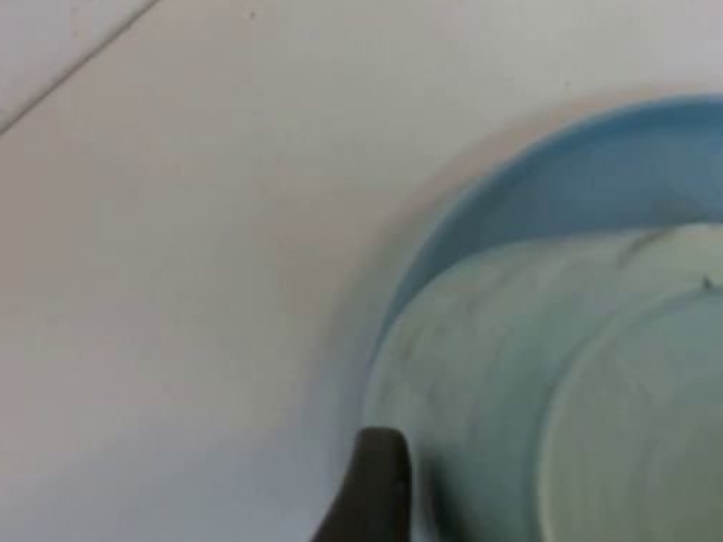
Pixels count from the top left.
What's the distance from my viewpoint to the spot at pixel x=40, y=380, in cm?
From the viewpoint of this photo, the spot at pixel x=40, y=380 is 26.2 cm away.

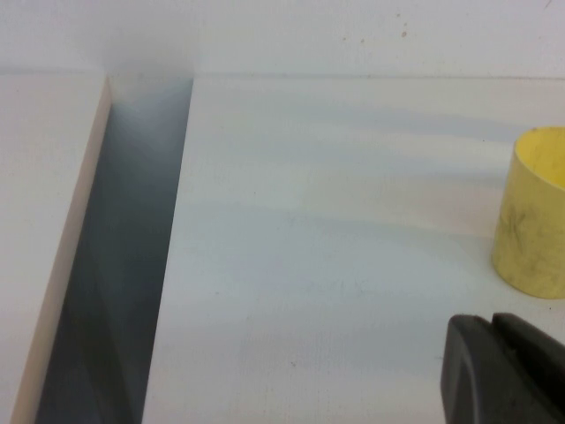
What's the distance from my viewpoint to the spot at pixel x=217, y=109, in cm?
From the viewpoint of this photo, the spot at pixel x=217, y=109 is 53.2 cm away.

